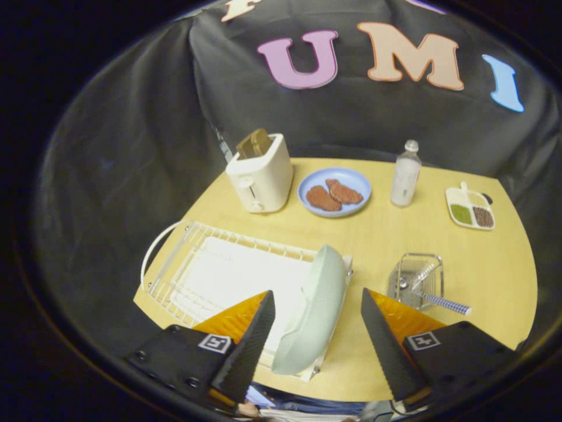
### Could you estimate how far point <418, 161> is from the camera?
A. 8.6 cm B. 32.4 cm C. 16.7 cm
B. 32.4 cm

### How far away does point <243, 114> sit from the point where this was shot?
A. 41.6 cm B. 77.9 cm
B. 77.9 cm

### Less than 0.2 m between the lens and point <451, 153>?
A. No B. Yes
A. No

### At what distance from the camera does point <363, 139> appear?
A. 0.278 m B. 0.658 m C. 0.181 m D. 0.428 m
B. 0.658 m

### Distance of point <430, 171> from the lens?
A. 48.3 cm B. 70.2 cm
A. 48.3 cm

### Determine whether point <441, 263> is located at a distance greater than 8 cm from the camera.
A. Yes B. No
A. Yes

